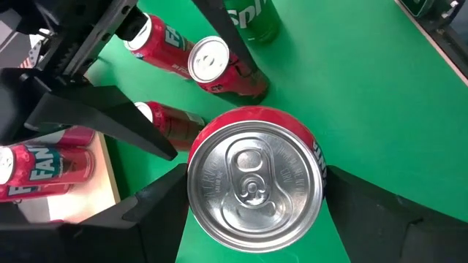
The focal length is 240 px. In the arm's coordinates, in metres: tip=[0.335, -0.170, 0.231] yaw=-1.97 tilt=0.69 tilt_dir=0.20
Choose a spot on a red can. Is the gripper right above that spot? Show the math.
Red can: at (34, 166)
Spot straight below the gripper: (257, 174)
Offset right in the image: about -0.394 m
Offset up in the image: about 0.020 m
Image right, in the arm's axes = (cos(yaw), sin(yaw)) = (cos(-1.97), sin(-1.97)) = (-0.389, -0.921)
Image up, in the arm's axes = (-sin(yaw), cos(yaw)) = (0.921, -0.389)
Move = offset right * image right + offset up * image up = -0.394 * (-0.389, -0.921) + 0.020 * (0.921, -0.389) = (0.172, 0.355) m
Target = tip + move = (0.335, -0.170) + (0.172, 0.355) = (0.507, 0.185) m
Distance to move = sqrt(0.172^2 + 0.355^2) = 0.394 m
Lined up (within 0.02 m)? 0.394 >= 0.02, so no
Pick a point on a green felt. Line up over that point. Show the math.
Green felt: at (366, 83)
Spot straight below the gripper: (257, 174)
Offset right in the image: about 0.069 m
Offset up in the image: about 0.120 m
Image right, in the arm's axes = (cos(yaw), sin(yaw)) = (cos(-1.97), sin(-1.97)) = (-0.389, -0.921)
Image up, in the arm's axes = (-sin(yaw), cos(yaw)) = (0.921, -0.389)
Move = offset right * image right + offset up * image up = 0.069 * (-0.389, -0.921) + 0.120 * (0.921, -0.389) = (0.084, -0.110) m
Target = tip + move = (0.335, -0.170) + (0.084, -0.110) = (0.419, -0.280) m
Distance to move = sqrt(0.084^2 + (-0.110)^2) = 0.138 m
Lined up already (within 0.02 m)? 0.138 >= 0.02, so no
